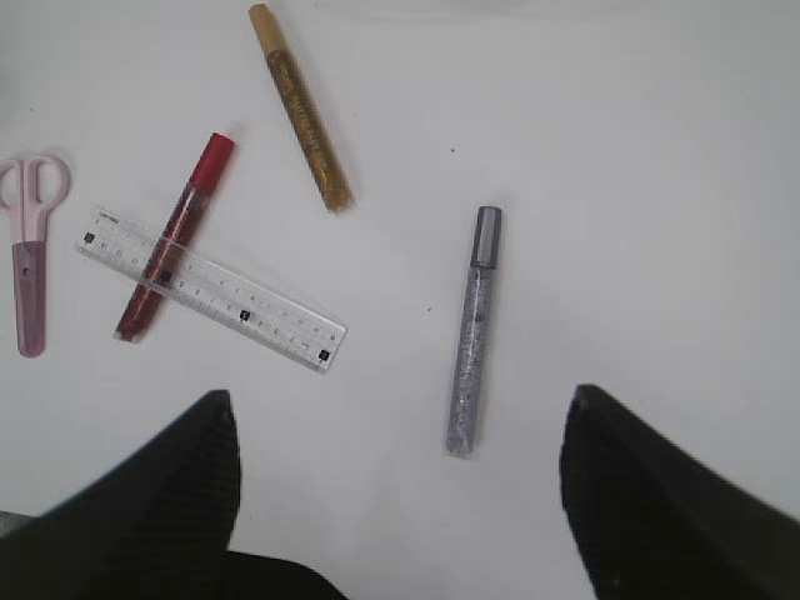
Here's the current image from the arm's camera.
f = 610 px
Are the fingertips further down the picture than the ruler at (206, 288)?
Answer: Yes
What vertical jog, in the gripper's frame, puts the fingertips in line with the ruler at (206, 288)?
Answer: Down by 3.0 inches
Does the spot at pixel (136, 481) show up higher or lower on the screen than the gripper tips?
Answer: Lower
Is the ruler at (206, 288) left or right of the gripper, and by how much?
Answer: Left by 4.1 inches
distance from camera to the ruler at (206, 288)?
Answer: 13.6 inches
